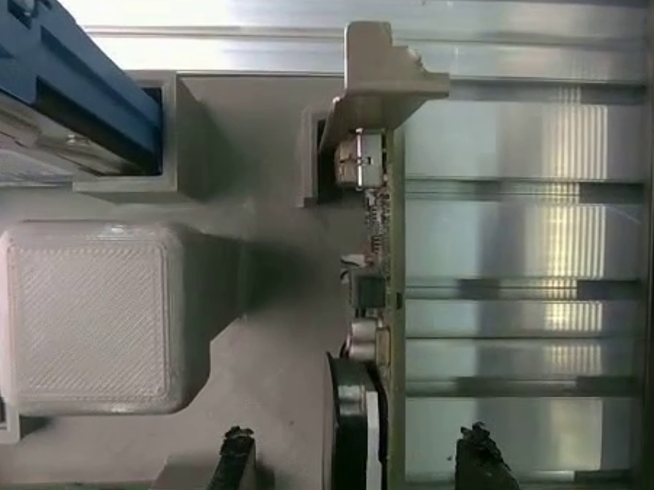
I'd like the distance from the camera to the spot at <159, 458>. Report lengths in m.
roughly 0.221 m
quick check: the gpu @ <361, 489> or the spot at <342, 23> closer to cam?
the gpu @ <361, 489>
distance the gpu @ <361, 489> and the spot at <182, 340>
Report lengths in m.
roughly 0.085 m
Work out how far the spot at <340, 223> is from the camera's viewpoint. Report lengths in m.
roughly 0.224 m
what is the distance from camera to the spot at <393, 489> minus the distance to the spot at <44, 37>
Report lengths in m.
roughly 0.044 m
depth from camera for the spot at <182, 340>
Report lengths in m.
roughly 0.083 m
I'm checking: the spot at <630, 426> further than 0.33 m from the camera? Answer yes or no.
no
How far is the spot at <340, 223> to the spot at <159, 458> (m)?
roughly 0.117 m
